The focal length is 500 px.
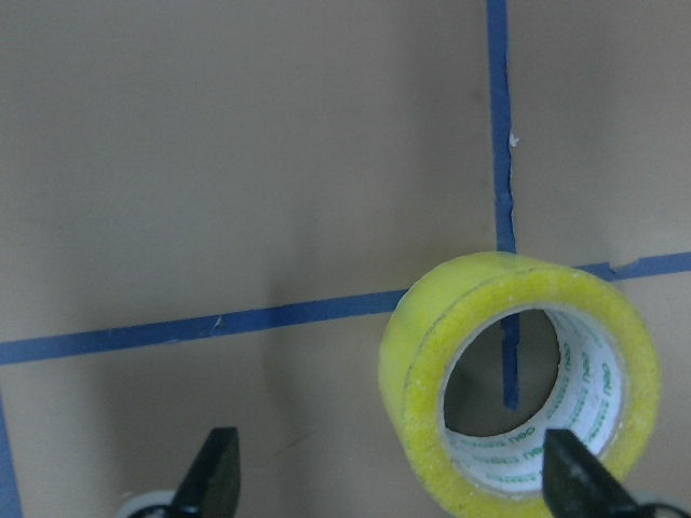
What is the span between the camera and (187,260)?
19.8 cm

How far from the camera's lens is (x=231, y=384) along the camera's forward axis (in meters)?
0.207

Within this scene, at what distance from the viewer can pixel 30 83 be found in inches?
7.16

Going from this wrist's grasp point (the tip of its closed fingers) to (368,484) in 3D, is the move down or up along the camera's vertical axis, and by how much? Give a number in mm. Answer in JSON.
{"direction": "down", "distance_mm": 42}

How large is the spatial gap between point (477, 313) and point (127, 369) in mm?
139

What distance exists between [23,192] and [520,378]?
8.60 inches

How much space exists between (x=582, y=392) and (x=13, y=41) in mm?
266

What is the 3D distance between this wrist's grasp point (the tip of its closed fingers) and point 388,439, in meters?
0.064

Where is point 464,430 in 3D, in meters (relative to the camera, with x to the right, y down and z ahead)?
(0.052, 0.078, 0.225)

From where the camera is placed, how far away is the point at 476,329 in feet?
0.601

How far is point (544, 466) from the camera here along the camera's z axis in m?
0.127

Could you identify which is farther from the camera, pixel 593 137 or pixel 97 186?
pixel 593 137

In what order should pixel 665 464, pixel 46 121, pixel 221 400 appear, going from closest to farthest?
pixel 46 121 < pixel 221 400 < pixel 665 464

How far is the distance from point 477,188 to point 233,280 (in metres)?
0.109

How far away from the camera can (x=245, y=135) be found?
0.195m

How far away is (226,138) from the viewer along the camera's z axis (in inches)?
7.65

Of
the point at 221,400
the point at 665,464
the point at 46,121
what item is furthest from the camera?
the point at 665,464

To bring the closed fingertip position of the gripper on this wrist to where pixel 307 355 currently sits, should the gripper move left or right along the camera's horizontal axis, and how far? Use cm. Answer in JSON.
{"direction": "left", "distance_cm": 3.0}

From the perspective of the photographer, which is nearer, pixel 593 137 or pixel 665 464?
pixel 593 137

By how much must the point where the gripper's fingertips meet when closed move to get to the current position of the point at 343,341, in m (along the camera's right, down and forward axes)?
(-0.015, -0.023, 0.051)

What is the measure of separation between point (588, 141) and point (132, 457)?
0.769 ft

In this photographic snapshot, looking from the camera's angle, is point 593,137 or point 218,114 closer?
point 218,114

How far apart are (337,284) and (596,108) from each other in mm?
135

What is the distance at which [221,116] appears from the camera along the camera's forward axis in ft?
0.633

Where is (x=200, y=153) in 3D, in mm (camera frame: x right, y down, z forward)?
(-58, -41, 194)

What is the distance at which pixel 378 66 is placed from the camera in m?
0.199

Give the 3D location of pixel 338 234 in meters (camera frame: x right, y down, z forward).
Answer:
(-0.005, -0.010, 0.205)
